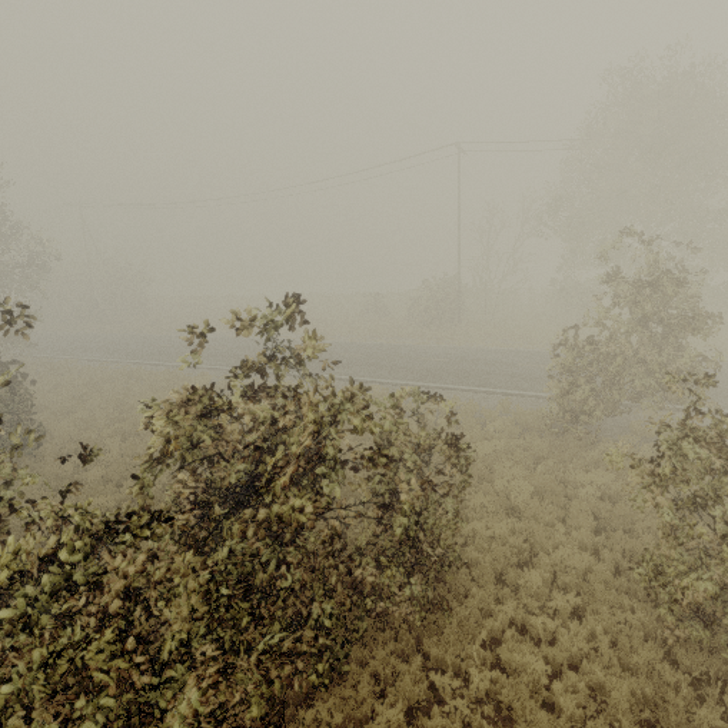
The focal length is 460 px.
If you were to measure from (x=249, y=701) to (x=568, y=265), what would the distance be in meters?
31.5

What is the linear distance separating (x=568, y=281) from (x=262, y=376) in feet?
101

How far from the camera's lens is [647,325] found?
13.3 meters

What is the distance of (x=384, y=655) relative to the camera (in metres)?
6.96

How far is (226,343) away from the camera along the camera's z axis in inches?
1245

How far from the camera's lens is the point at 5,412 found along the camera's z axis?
15.0 metres

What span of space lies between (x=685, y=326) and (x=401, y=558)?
9.79 meters

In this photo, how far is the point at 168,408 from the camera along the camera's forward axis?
18.4 ft

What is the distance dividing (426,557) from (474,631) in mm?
1539

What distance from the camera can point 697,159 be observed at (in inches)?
839

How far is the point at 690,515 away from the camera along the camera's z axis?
652 centimetres

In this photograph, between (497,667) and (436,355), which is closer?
(497,667)

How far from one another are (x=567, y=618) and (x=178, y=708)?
6617 mm

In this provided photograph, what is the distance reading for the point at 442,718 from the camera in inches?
257

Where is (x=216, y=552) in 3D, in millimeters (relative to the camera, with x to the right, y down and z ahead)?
(-1810, 2333, 5663)

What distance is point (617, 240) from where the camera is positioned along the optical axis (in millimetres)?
12877

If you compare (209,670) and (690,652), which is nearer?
(209,670)

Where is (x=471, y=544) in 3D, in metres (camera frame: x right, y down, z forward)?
(2.35, 3.96, 9.95)

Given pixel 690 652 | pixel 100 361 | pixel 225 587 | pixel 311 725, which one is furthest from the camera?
pixel 100 361

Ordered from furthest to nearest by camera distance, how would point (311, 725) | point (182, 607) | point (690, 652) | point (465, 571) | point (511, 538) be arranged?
point (511, 538)
point (465, 571)
point (690, 652)
point (311, 725)
point (182, 607)

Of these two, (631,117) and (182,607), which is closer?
(182,607)

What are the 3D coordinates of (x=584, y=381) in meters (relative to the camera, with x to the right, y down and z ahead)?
(6.43, 0.52, 13.20)
